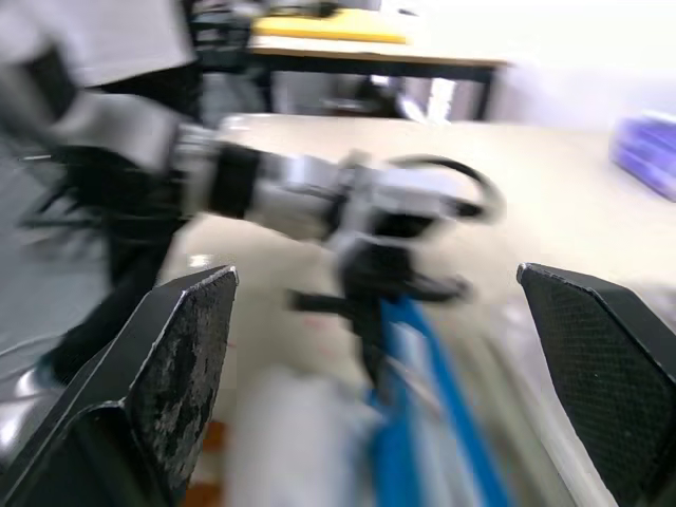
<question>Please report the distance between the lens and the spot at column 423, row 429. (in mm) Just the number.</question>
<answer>178</answer>
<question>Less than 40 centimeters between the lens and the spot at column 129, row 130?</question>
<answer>yes</answer>
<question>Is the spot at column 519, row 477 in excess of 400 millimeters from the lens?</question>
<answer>no</answer>
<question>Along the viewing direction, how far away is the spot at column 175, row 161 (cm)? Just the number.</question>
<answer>29</answer>
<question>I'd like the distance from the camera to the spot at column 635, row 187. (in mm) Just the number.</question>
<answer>566</answer>
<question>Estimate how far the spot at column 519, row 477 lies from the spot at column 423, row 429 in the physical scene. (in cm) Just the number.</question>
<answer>9</answer>
